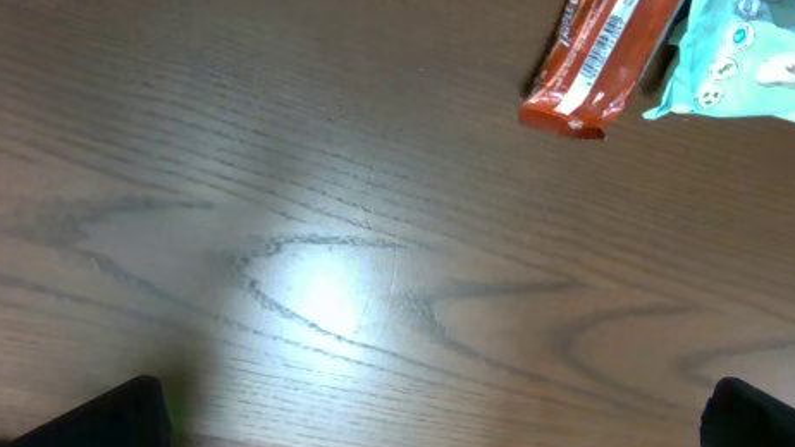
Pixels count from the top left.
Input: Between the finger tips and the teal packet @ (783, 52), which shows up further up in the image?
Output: the teal packet @ (783, 52)
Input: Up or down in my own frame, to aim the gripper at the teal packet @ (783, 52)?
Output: up
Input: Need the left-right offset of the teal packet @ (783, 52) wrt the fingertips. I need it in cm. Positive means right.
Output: 16.4
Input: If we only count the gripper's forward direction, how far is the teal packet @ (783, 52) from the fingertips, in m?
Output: 0.195
